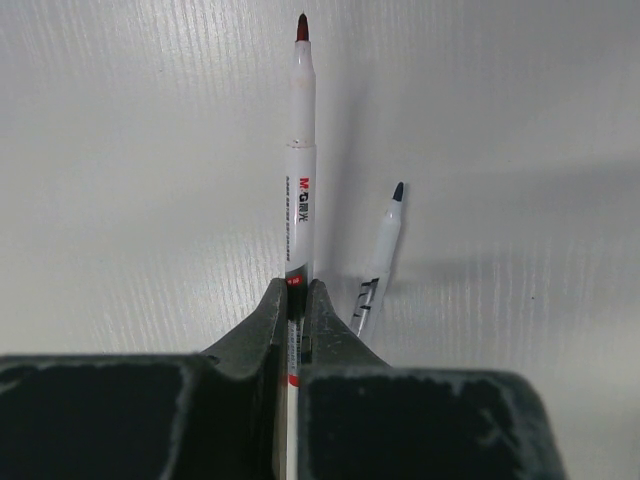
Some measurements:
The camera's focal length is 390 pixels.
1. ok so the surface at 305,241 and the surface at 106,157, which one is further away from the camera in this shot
surface at 106,157
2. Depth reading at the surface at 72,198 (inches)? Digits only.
6.9
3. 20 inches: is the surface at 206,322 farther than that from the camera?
No.
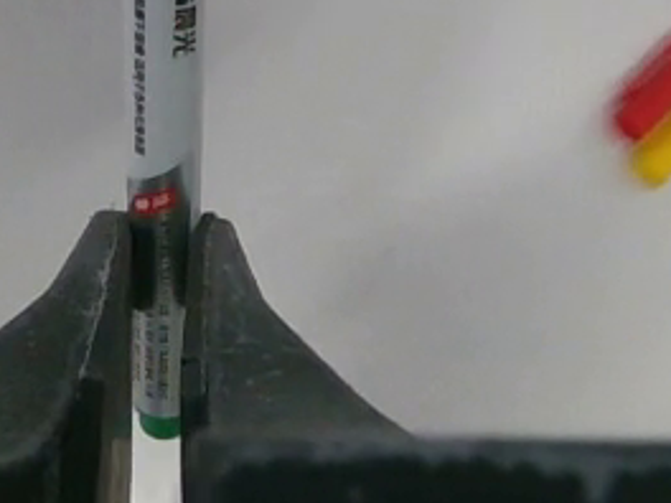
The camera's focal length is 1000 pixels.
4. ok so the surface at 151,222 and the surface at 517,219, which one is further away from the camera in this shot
surface at 517,219
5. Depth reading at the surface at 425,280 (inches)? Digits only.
11.3
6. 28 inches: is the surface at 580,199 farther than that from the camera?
No.
